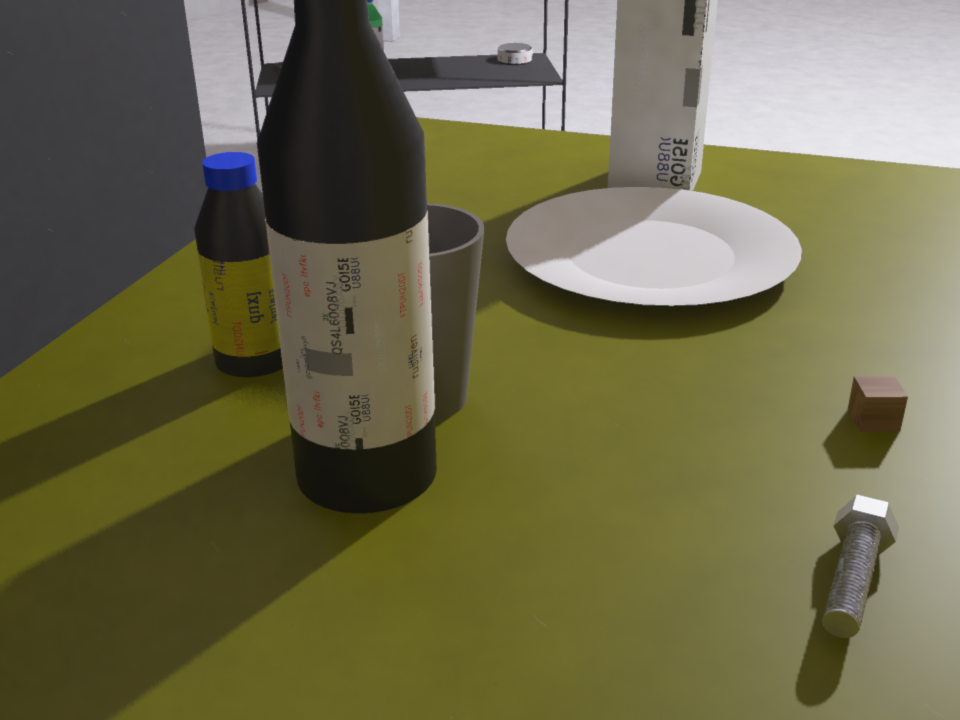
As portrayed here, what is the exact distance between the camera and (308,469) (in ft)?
1.799

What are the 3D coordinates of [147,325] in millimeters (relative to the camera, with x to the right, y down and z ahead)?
(-226, -23, 730)

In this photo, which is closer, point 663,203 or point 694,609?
point 694,609

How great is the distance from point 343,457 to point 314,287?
9.3 centimetres

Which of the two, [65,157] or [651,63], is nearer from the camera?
[651,63]

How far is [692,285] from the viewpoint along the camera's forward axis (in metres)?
0.766

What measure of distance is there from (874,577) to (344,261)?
0.941 feet

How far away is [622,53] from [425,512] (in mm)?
480

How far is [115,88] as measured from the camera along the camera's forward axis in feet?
3.540

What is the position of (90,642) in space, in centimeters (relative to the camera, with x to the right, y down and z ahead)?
(-17.2, 12.4, 47.2)

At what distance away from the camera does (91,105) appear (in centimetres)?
104.8

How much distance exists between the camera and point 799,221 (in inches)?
34.45

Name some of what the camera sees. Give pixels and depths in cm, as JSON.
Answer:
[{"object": "bolt", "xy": [857, 561], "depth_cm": 48.4}, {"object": "bottle", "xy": [237, 268], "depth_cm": 63.2}]

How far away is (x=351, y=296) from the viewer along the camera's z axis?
488 millimetres

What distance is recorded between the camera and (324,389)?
1.688ft

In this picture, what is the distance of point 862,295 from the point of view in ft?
2.487

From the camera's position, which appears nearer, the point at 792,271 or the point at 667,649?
the point at 667,649

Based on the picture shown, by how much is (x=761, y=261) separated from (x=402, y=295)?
376 mm
